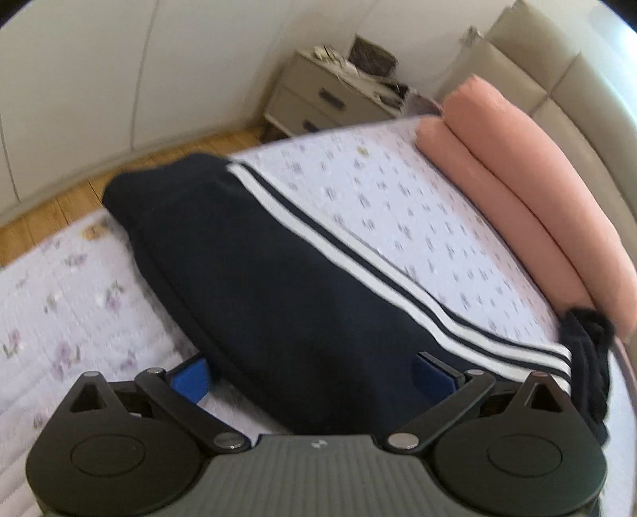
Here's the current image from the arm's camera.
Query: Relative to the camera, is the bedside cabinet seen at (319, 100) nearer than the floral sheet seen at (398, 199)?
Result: No
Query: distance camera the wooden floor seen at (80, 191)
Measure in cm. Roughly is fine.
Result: Approx. 77 cm
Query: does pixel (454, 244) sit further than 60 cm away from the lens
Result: No
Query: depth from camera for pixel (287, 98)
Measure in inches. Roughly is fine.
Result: Approx. 44 in
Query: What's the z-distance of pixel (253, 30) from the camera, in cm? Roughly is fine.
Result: Approx. 80 cm
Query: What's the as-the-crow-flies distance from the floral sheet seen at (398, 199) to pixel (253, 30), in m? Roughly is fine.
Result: Approx. 1.00 m
